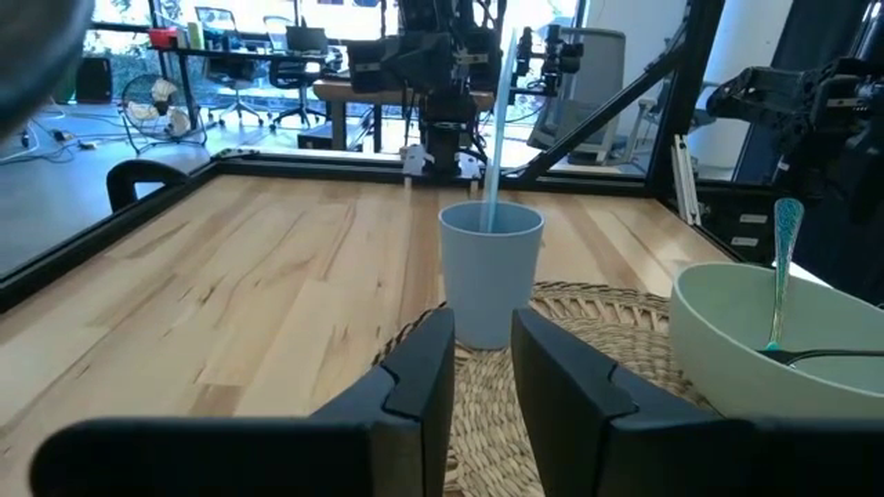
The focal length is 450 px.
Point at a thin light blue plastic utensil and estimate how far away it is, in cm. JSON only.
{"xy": [492, 171], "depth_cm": 36.5}
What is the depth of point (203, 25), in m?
3.879
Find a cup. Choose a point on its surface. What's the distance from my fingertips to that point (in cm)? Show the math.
Where the fingertips would meet: at (486, 331), depth ≈ 11.0 cm
Cup: at (489, 260), depth ≈ 32.4 cm
Ahead = object depth − fingertip depth = 32.4 − 11.0 = 21.4 cm
Right of the fingertips ≈ 2.2 cm
Down from the fingertips ≈ -1.4 cm
Distance = √(ahead² + right² + down²) = √(21.4² + 2.2² + (-1.4)²) = 21.6 cm
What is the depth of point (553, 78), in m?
2.048
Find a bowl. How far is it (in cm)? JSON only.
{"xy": [830, 387], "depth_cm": 22.9}
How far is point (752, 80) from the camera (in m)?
0.767
